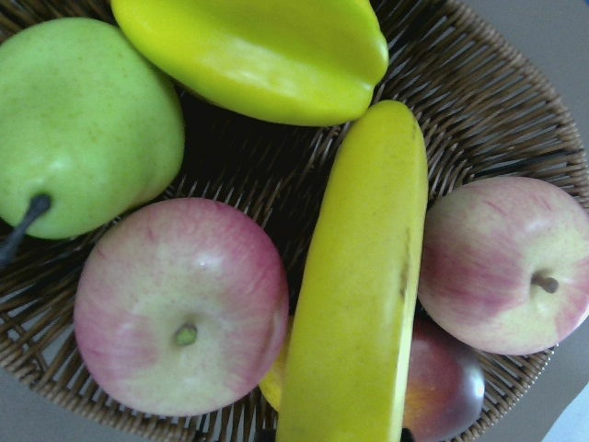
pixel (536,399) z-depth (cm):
31.8
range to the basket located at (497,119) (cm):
21.8
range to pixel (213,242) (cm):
15.0
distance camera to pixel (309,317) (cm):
14.2
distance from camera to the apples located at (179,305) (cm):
14.4
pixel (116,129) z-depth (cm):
13.5
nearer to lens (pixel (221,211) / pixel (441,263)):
pixel (221,211)
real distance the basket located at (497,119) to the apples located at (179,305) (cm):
18.0
